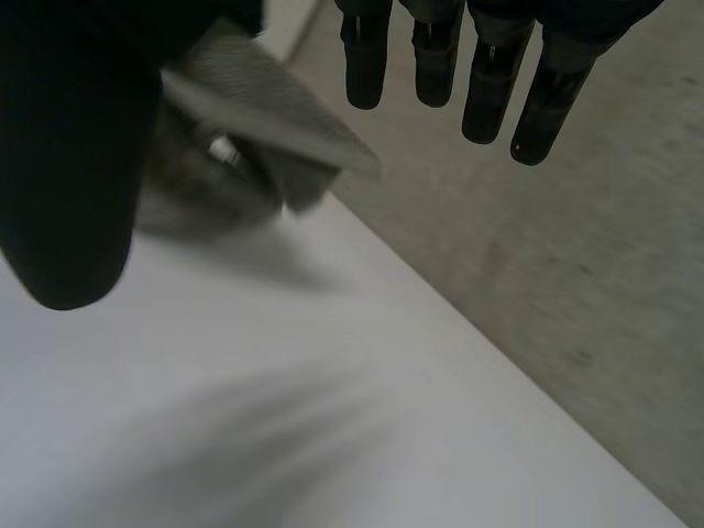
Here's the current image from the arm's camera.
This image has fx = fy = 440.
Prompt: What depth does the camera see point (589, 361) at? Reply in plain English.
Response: From the viewpoint of this photo, point (589, 361) is 591 mm away.

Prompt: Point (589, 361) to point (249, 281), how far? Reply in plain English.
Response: The estimated distance from point (249, 281) to point (589, 361) is 479 mm.

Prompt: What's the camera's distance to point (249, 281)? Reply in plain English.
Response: The camera is separated from point (249, 281) by 399 mm.

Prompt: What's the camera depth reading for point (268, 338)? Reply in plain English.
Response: The estimated depth of point (268, 338) from the camera is 348 mm.

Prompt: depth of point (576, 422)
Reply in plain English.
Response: The image puts point (576, 422) at a depth of 596 mm.

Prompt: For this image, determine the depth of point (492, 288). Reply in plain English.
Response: The depth of point (492, 288) is 669 mm.

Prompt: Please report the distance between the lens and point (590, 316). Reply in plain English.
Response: The scene depth at point (590, 316) is 592 mm.

